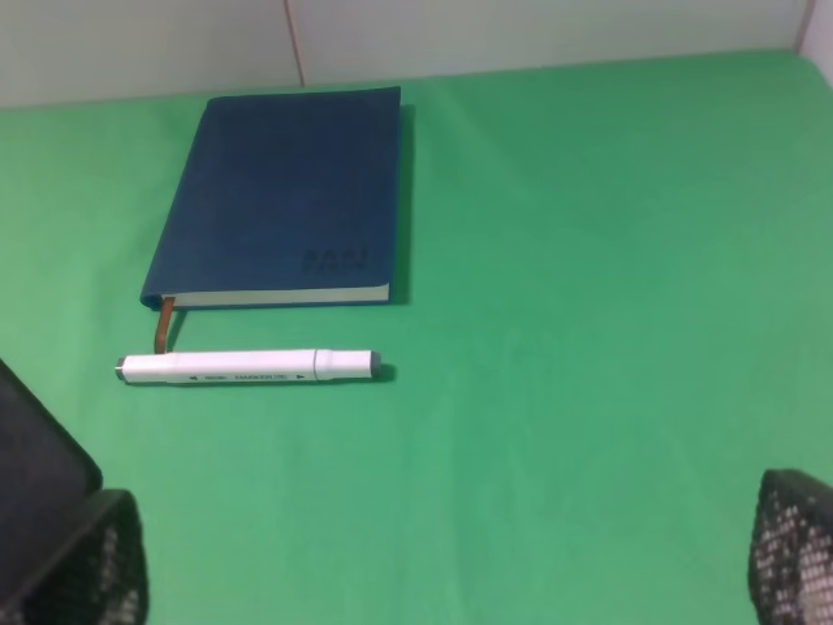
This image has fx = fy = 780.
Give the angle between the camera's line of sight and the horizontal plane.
approximately 47°
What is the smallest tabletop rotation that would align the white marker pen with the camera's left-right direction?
approximately 4°
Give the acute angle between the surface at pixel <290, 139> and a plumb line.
approximately 89°
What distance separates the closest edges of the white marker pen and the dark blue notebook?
approximately 0.048 metres
